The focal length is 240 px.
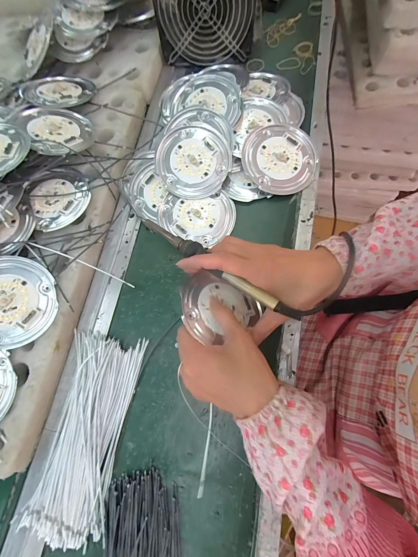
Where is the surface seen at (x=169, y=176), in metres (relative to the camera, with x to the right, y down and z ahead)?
(-0.056, -0.144, 0.349)

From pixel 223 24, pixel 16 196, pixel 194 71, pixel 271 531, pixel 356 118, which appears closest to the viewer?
pixel 271 531

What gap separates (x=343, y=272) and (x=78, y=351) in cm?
31.3

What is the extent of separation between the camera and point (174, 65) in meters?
0.447

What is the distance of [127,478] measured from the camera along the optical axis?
25.2 cm

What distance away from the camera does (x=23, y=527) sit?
242 mm

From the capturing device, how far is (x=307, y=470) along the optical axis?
188mm

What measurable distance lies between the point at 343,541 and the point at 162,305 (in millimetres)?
268

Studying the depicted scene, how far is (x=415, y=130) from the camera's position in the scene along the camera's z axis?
677 millimetres

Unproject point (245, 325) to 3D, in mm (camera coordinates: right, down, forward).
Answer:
(41, 55, 277)

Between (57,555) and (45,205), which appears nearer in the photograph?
(57,555)

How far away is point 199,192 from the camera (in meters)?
0.347

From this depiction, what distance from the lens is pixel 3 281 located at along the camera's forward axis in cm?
28.3

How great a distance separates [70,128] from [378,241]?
1.392ft

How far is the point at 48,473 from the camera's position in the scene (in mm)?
255

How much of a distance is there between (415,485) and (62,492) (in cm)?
33.8

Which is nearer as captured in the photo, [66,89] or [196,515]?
[196,515]

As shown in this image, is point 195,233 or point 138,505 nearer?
point 138,505

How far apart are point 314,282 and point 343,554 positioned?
21.0cm

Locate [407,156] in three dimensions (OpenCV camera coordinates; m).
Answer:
(0.623, -0.381, 0.779)

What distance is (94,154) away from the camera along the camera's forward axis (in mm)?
358

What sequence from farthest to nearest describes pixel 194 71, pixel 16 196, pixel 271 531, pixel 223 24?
pixel 194 71 → pixel 223 24 → pixel 16 196 → pixel 271 531

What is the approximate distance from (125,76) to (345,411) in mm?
621
